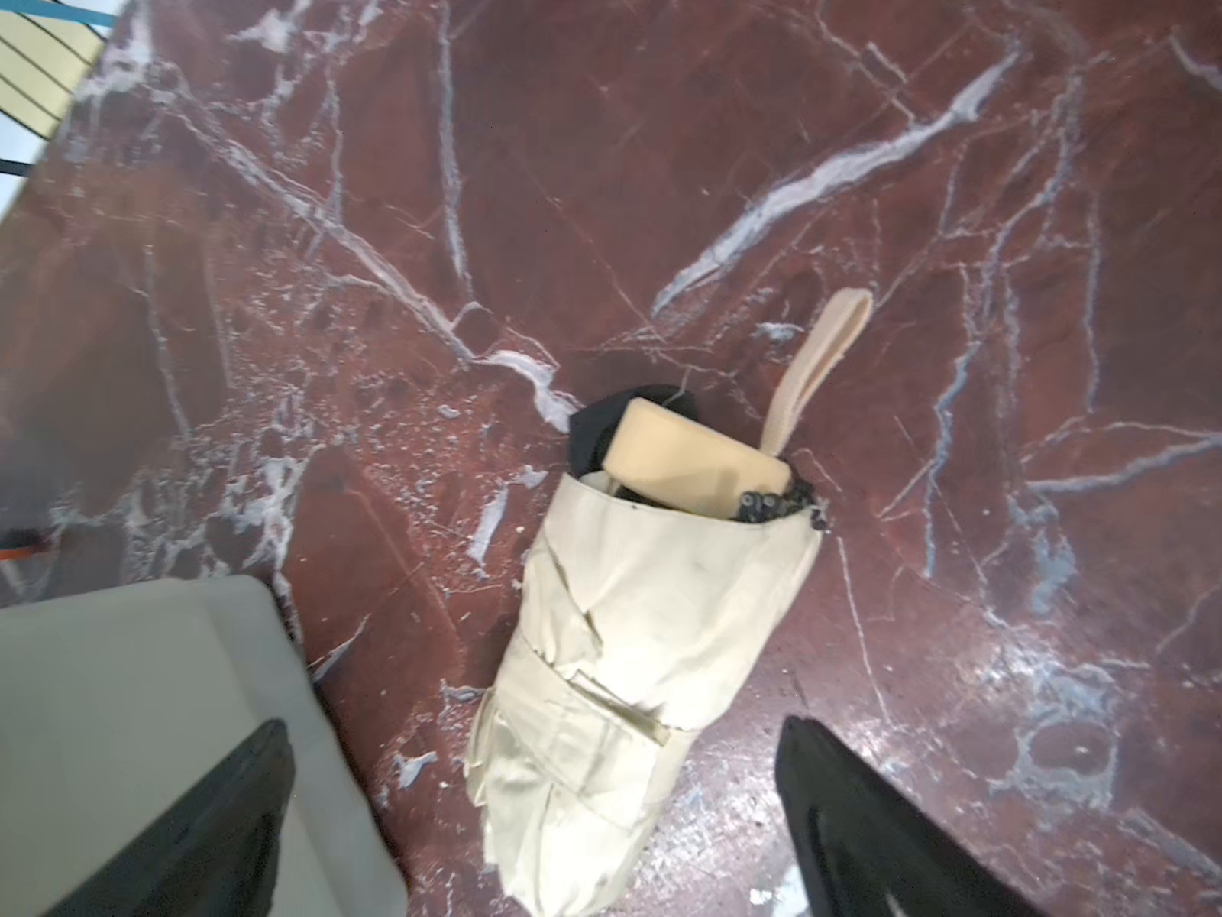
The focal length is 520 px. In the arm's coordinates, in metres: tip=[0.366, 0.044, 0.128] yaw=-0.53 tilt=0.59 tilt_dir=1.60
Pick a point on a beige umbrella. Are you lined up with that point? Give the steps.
Beige umbrella: at (627, 659)
Going straight down, the gripper lands at: (609, 642)
Offset right in the picture ≈ 0.005 m
Offset up in the picture ≈ -0.004 m
Picture right, in the arm's axes = (cos(yaw), sin(yaw)) = (cos(-0.53), sin(-0.53)) = (0.863, -0.506)
Picture up, in the arm's axes = (-sin(yaw), cos(yaw)) = (0.506, 0.863)
Move = offset right × picture right + offset up × picture up = 0.005 × (0.863, -0.506) + (-0.004) × (0.506, 0.863) = (0.002, -0.006) m
Target = tip + move = (0.366, 0.044) + (0.002, -0.006) = (0.368, 0.038) m
Distance to move = √(0.002² + (-0.006)²) = 0.006 m
Lined up (within 0.02 m)? 0.006 < 0.02, so yes
